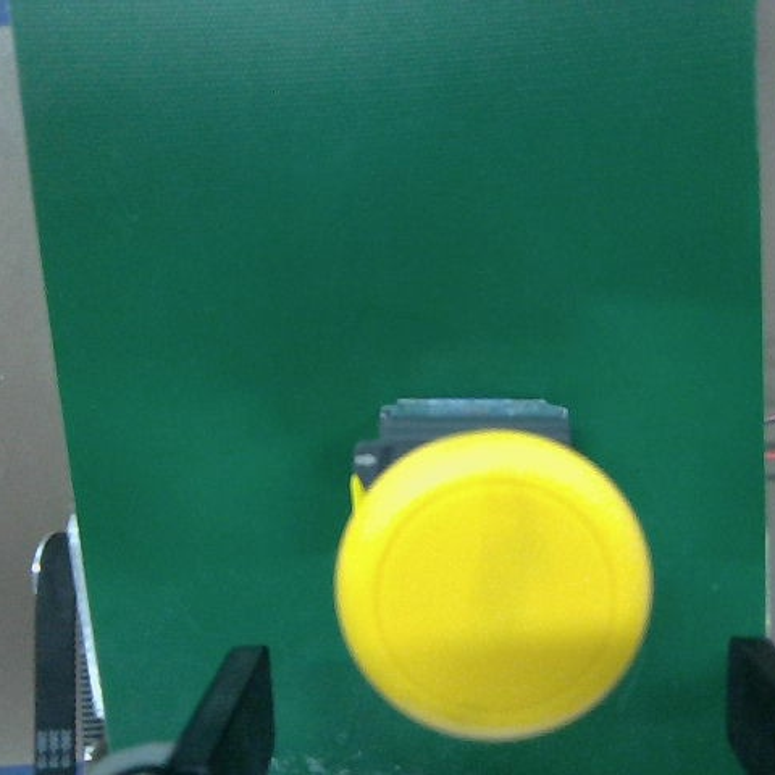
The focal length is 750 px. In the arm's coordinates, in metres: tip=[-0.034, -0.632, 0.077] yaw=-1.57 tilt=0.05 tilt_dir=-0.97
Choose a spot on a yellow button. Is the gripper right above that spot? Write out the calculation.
Yellow button: pixel (493, 583)
Going straight down, the gripper lands at: (494, 657)
Offset right in the picture ≈ -0.002 m
Offset up in the picture ≈ 0.024 m
Picture right, in the arm's axes = (cos(yaw), sin(yaw)) = (cos(-1.57), sin(-1.57)) = (0.001, -1.000)
Picture up, in the arm's axes = (-sin(yaw), cos(yaw)) = (1.000, 0.001)
Move = offset right × picture right + offset up × picture up = -0.002 × (0.001, -1.000) + 0.024 × (1.000, 0.001) = (0.024, 0.002) m
Target = tip + move = (-0.034, -0.632) + (0.024, 0.002) = (-0.010, -0.630) m
Length of the move = √(0.024² + 0.002²) = 0.024 m
Lined up (within 0.02 m)? 0.024 ≥ 0.02, so no
